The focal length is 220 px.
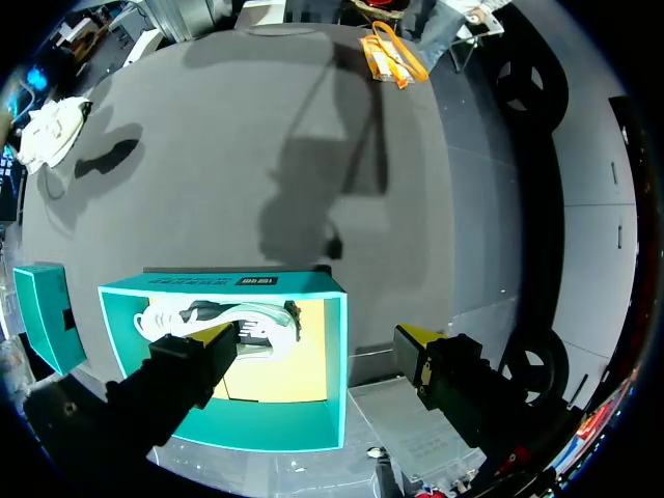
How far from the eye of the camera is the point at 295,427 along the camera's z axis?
0.992 ft

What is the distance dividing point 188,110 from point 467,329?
6.416 feet

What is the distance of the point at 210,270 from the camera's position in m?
0.353

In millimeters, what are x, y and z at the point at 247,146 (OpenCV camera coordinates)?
(-136, -180, 349)

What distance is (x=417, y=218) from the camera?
39.7 cm

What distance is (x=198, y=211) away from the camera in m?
0.345

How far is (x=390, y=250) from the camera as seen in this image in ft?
1.290

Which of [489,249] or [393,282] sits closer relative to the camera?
[393,282]

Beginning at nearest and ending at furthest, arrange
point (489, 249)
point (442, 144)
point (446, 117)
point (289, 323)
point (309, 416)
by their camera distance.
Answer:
point (289, 323) → point (309, 416) → point (442, 144) → point (446, 117) → point (489, 249)

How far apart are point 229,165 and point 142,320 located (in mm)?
323

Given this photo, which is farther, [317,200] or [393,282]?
[393,282]

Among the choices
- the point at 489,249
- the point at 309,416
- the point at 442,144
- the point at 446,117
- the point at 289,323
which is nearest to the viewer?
the point at 289,323

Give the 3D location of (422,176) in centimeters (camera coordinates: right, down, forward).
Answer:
(20.0, -14.1, 39.5)

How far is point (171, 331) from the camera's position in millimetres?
268

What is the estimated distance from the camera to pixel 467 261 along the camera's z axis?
1.293 meters

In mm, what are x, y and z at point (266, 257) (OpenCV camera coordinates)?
(-97, 18, 366)

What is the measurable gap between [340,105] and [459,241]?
128.3 cm

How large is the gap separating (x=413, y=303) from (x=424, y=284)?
44 mm

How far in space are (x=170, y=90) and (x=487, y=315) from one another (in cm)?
220.1

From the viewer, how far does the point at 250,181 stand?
1.163ft

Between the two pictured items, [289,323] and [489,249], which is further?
[489,249]

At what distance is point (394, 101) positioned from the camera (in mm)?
378

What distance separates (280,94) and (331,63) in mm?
144
